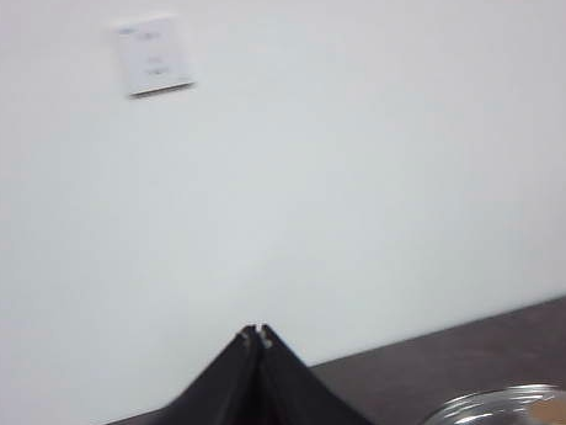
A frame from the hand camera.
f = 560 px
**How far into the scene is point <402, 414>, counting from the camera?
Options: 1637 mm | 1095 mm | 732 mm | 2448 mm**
732 mm

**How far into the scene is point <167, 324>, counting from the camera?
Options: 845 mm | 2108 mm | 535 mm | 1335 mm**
845 mm

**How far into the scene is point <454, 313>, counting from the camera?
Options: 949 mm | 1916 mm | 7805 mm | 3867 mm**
949 mm

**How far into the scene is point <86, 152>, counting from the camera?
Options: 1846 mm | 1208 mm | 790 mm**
790 mm

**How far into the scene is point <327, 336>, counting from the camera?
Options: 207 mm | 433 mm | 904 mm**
904 mm

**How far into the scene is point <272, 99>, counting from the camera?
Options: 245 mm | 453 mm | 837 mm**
837 mm

